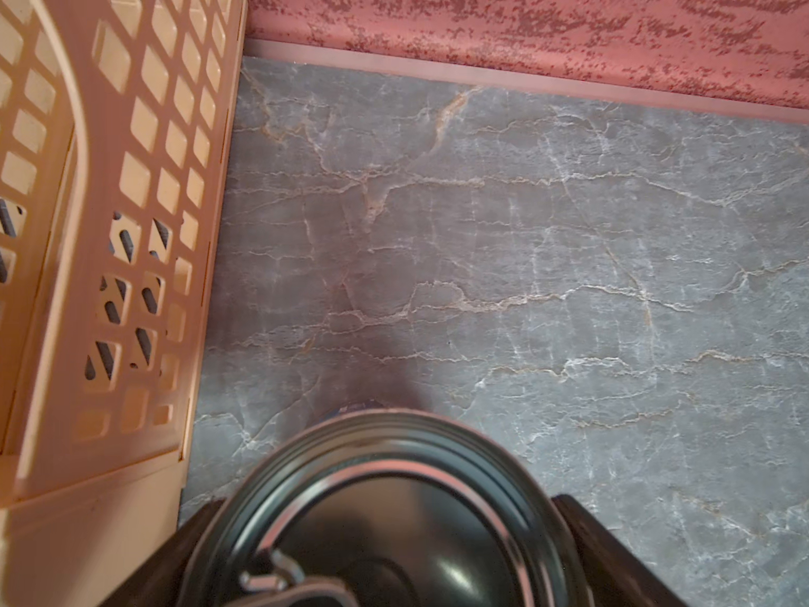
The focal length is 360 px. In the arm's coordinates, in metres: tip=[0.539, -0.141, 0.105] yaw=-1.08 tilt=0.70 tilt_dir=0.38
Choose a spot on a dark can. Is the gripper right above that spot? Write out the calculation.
Dark can: at (384, 548)
Spot straight below the gripper: (387, 515)
Gap right in the picture ≈ -0.003 m
Gap up in the picture ≈ -0.001 m
Picture right, in the arm's axes = (cos(yaw), sin(yaw)) = (cos(-1.08), sin(-1.08)) = (0.471, -0.882)
Picture up, in the arm's axes = (-sin(yaw), cos(yaw)) = (0.882, 0.471)
Move = gap right × picture right + gap up × picture up = -0.003 × (0.471, -0.882) + (-0.001) × (0.882, 0.471) = (-0.002, 0.002) m
Target = tip + move = (0.539, -0.141) + (-0.002, 0.002) = (0.537, -0.139) m
Length of the move = √((-0.002)² + 0.002²) = 0.003 m
Lined up (within 0.02 m)? 0.003 < 0.02, so yes
